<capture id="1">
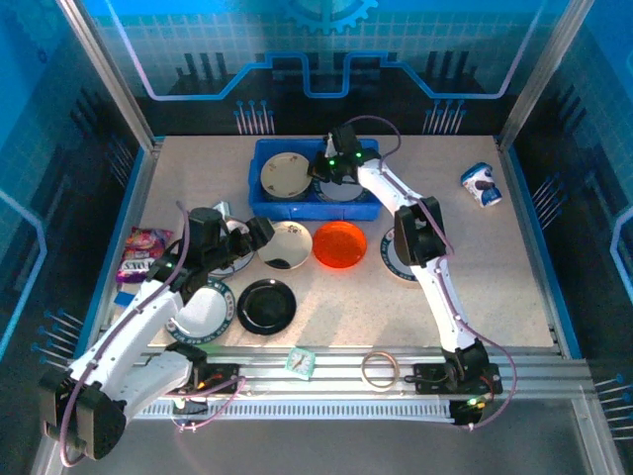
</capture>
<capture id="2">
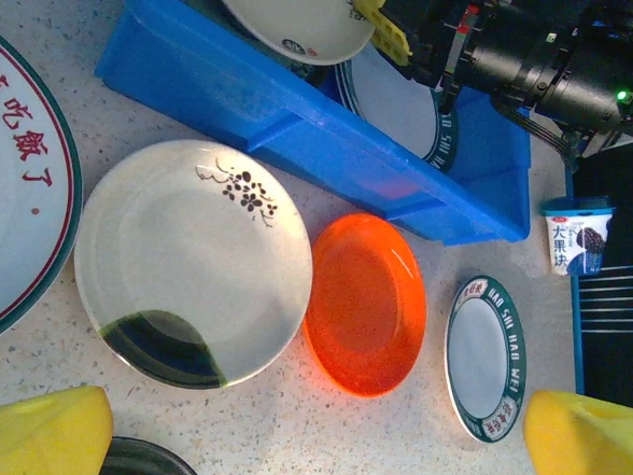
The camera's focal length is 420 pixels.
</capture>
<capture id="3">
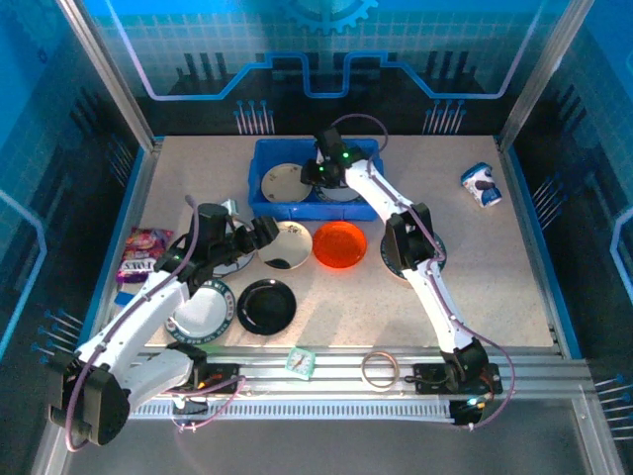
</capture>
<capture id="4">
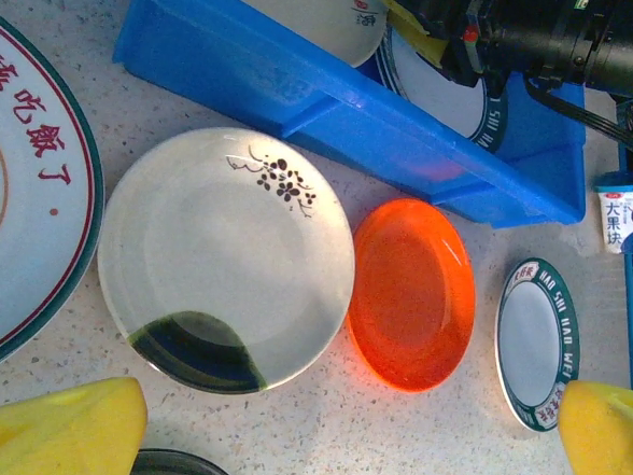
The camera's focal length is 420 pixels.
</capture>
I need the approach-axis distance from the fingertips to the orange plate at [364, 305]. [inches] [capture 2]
9.4 inches

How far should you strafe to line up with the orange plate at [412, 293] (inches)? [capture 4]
Right by 2.0 inches

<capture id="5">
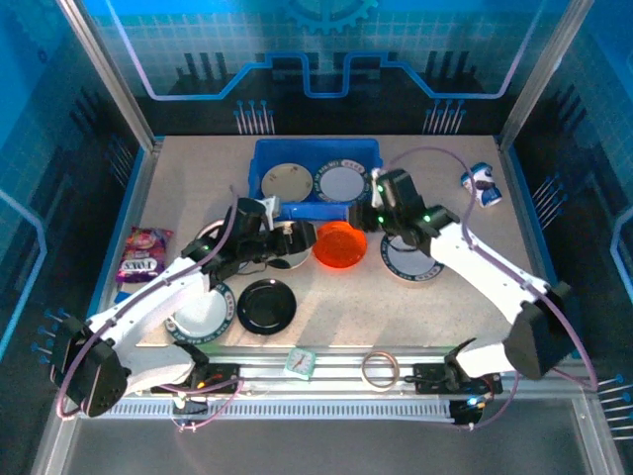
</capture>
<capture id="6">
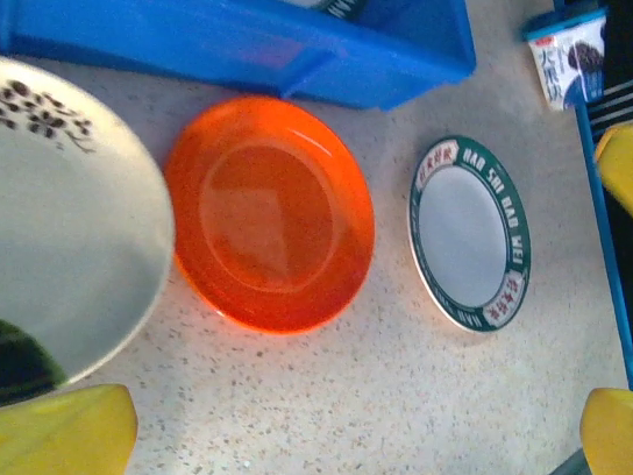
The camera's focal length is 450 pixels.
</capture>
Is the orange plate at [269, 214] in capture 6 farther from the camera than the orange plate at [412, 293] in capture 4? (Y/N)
N

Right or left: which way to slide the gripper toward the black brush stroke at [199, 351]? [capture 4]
Left

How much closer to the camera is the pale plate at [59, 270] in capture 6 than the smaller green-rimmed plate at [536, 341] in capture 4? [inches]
9.7 inches

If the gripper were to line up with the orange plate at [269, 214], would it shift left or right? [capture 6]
Left

